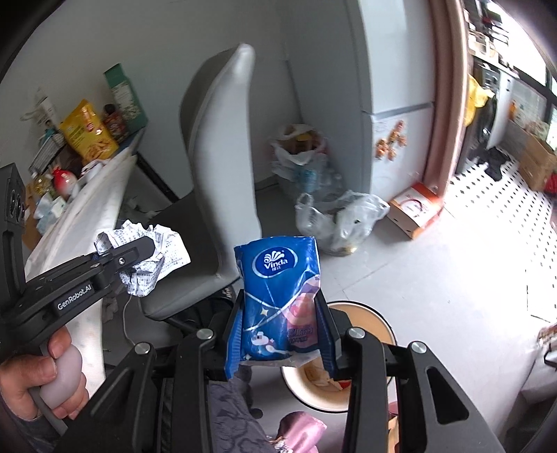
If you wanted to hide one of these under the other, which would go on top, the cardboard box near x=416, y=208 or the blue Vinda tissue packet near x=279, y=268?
The cardboard box.
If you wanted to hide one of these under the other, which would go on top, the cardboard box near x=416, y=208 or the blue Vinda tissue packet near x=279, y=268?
The cardboard box.
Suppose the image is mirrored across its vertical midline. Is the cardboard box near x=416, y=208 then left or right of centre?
Left.
